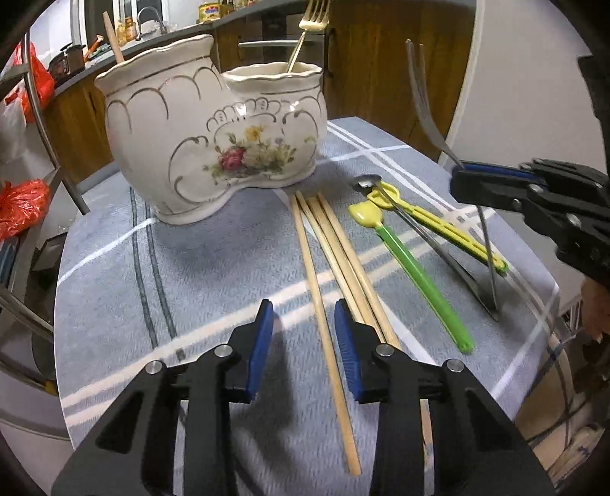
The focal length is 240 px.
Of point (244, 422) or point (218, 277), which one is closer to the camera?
point (244, 422)

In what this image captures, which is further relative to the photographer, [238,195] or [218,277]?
[238,195]

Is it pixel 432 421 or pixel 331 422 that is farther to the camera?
pixel 331 422

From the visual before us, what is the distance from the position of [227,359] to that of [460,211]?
0.724 ft

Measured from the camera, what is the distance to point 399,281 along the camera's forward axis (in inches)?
5.60

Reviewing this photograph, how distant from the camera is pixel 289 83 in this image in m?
0.126

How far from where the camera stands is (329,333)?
0.122 metres

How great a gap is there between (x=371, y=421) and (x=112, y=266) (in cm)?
20.8

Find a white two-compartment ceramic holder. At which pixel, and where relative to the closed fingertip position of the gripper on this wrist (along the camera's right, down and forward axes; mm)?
(214, 129), offset (-54, -109, -6)

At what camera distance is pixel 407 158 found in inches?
9.23

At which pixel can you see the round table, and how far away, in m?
[114, 267], 0.144 m

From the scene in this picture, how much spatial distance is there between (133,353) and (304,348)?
0.106 m

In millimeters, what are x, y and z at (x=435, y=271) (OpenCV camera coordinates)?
(94, 15, 146)

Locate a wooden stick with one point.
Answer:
[113, 36]

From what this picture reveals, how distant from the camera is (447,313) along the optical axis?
0.401 feet

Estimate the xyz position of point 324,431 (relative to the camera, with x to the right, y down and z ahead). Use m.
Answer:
(0.011, 0.088, 0.089)

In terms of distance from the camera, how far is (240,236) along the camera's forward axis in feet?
0.537

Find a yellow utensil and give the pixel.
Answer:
(438,225)

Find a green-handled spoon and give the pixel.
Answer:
(412, 267)

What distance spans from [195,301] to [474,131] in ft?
1.156

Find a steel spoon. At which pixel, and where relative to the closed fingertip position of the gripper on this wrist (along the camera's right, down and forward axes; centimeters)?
(443, 253), offset (10.8, -3.2, 2.4)

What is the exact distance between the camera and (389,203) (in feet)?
0.597

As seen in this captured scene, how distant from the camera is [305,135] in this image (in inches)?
6.21
